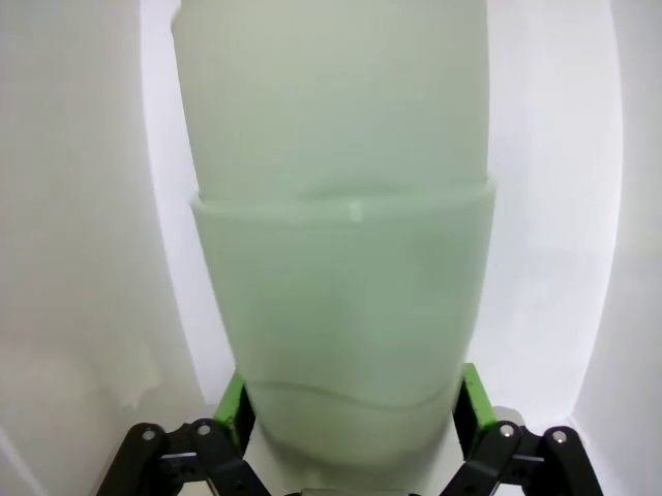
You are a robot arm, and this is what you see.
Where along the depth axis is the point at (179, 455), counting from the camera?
8.7 centimetres
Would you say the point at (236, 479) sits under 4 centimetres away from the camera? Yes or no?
no
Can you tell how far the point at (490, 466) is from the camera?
7.9 centimetres
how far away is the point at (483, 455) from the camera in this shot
8.3 centimetres
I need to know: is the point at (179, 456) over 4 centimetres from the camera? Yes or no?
yes
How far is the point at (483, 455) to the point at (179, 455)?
8.2 centimetres
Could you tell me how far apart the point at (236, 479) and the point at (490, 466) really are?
6.4 centimetres
